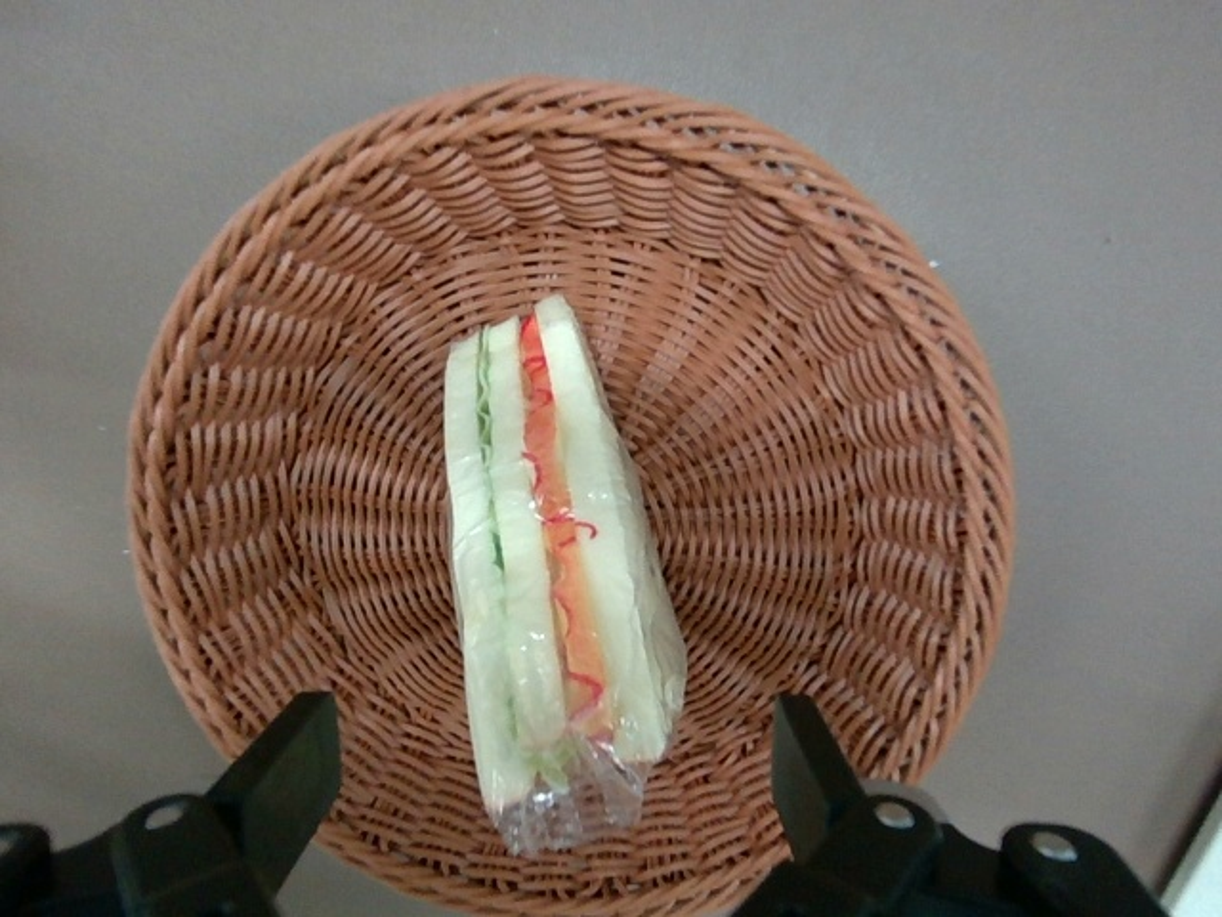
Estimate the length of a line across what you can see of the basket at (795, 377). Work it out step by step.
Real span ~ 28.6 cm
Edges: (130, 496), (1011, 496)
Span in pixels = 1011 - 130 = 881 px
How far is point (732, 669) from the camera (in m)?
0.295
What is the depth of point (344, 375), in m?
0.277
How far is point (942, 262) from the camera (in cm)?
27.0
